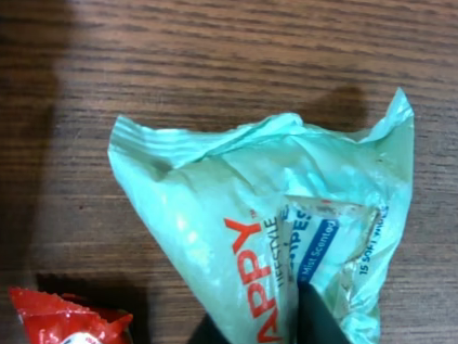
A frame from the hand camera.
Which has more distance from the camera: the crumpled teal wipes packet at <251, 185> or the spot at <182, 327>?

The spot at <182, 327> sits farther back.

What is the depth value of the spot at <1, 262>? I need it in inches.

Depth: 4.3 in.

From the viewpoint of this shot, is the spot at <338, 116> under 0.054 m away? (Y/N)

N

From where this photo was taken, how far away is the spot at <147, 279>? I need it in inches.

Roughly 4.5 in from the viewpoint.

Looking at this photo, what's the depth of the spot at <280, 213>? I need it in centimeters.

Looks like 7.8 cm.

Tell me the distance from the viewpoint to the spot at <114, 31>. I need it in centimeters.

9.9 cm.

